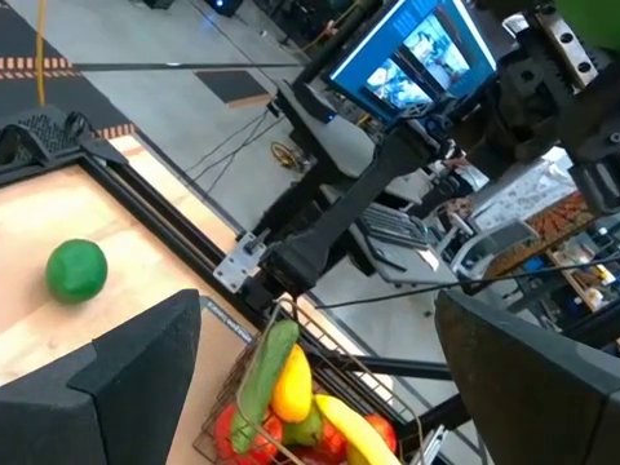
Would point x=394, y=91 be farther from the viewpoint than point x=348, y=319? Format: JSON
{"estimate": false}
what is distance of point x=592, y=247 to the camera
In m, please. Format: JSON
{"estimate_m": 5.26}
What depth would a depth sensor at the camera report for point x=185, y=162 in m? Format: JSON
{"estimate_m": 2.61}
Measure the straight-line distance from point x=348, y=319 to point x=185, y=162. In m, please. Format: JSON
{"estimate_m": 1.47}
